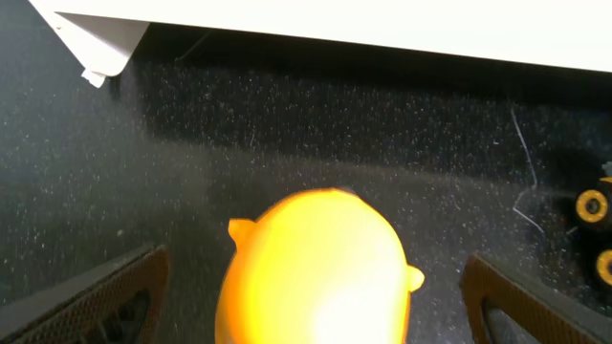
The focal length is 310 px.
Operator: If you measured from the camera, how much farther would point [154, 38] be than point [61, 119]? Measure in m. Leave out the unit.
Robot: 0.047
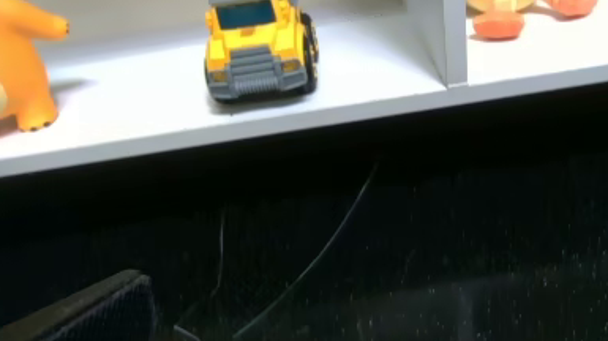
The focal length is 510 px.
Operator: If you measured from the camera, how much farther would the truck seen at [258, 29] be than point [581, 308]? Measure in m. Leave out the unit.
Robot: 0.045
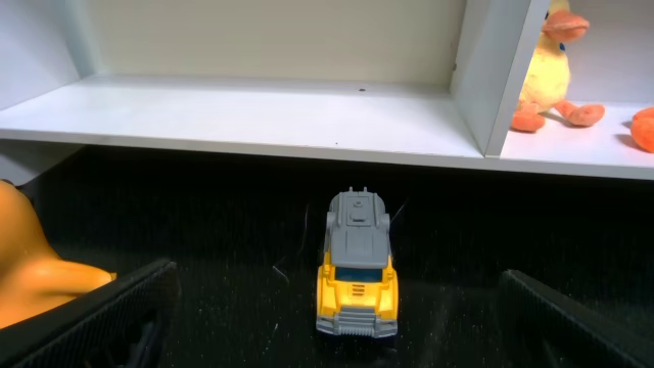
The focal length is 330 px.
Operator: If you measured from the camera, how much farther would the black mat seen at [204, 225] be than the yellow truck seen at [356, 268]? Measure in m. Leave out the unit.
Robot: 0.135
